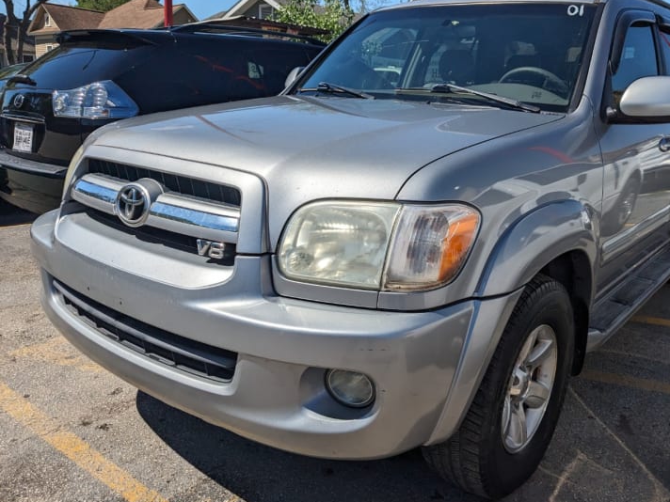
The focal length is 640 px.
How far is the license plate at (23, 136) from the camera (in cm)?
507.8
